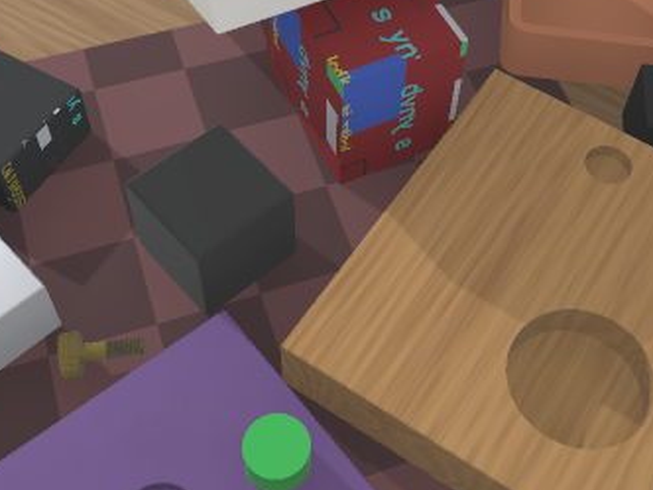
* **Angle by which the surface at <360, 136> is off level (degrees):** 90
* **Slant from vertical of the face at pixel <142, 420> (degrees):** 90
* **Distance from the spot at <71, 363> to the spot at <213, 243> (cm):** 6
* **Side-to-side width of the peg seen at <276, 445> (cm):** 2
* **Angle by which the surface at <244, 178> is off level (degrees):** 0
